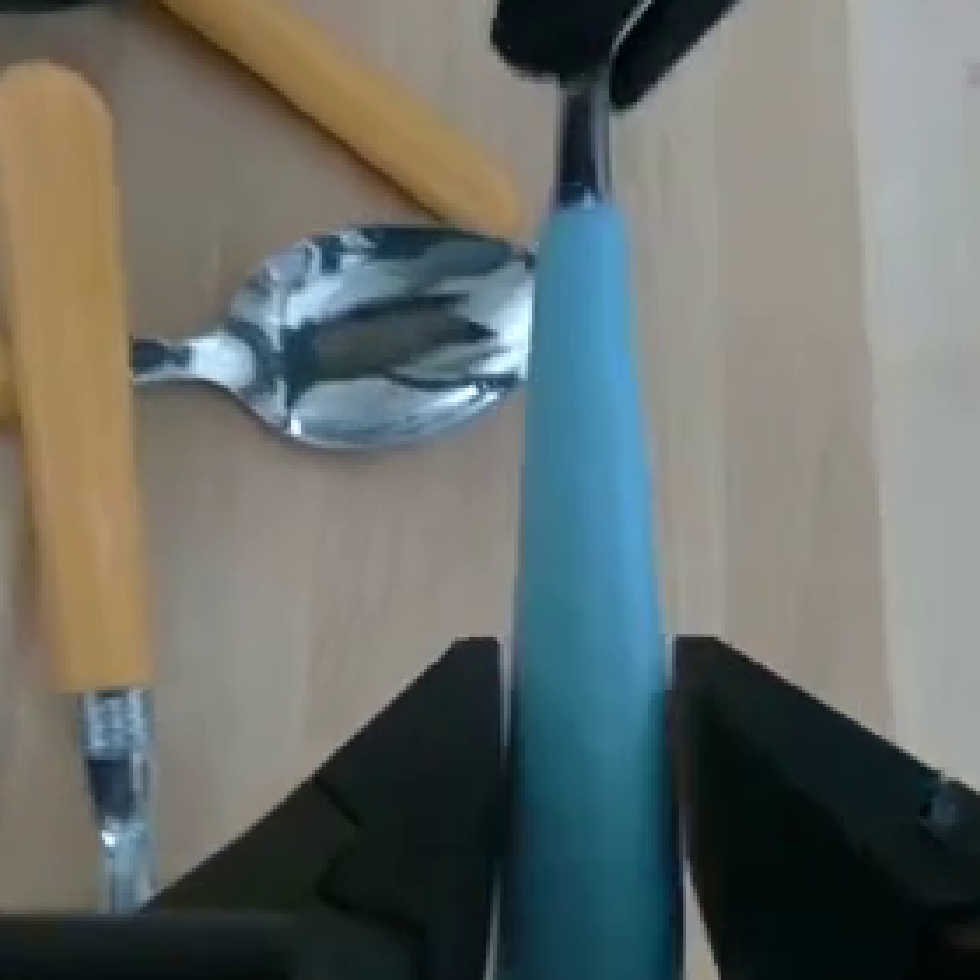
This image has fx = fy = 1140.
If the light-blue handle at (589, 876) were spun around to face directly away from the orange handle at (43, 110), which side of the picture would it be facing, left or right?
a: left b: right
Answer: b
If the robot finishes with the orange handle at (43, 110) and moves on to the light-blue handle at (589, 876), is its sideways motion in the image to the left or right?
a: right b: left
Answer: a
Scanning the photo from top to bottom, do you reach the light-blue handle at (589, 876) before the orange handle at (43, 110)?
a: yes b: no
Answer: b
